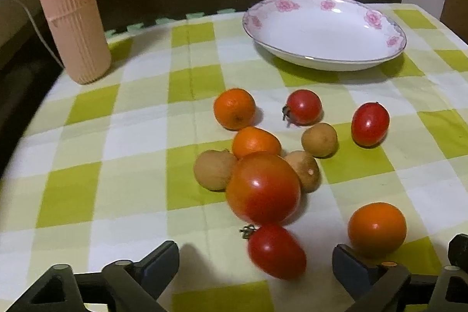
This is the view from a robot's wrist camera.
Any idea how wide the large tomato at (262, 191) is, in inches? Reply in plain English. A gripper closing on the large tomato at (262, 191) needs an opening of about 1.6 in.
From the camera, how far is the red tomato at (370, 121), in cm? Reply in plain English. The distance between the lens and the red tomato at (370, 121) is 20.1 cm.
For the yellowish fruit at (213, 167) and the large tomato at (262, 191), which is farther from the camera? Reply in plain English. Seen from the camera, of the yellowish fruit at (213, 167) and the large tomato at (262, 191) the further one is the yellowish fruit.
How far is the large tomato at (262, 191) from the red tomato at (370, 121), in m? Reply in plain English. The large tomato at (262, 191) and the red tomato at (370, 121) sit about 0.108 m from each other.
